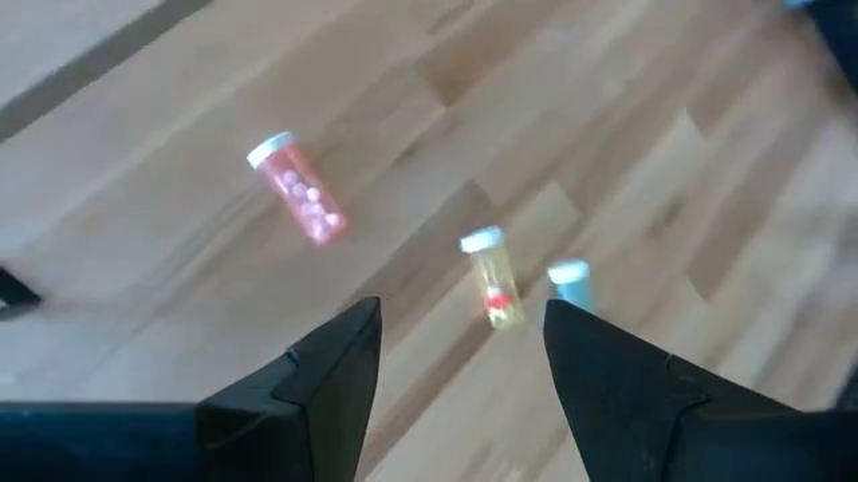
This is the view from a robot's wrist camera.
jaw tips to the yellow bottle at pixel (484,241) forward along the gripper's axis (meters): 0.178
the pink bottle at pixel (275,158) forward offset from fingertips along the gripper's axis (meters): 0.162
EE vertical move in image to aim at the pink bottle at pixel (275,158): up
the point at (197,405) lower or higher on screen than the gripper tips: lower
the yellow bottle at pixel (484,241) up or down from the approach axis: down
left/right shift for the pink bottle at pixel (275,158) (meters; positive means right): -0.104
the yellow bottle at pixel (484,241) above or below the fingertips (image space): above
